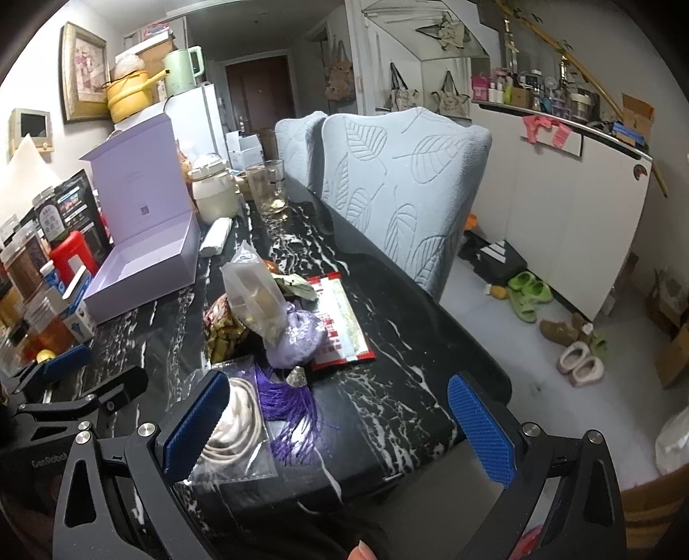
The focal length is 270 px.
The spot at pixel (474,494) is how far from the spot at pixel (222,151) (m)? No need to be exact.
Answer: 1.67m
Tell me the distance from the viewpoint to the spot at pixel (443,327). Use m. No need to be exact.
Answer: 0.26m
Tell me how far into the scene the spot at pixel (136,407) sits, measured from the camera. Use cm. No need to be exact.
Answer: 21cm
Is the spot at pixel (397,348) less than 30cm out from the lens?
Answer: yes
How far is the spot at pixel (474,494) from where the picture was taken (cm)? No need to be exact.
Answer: 59cm
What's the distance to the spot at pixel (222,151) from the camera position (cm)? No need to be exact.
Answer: 100cm
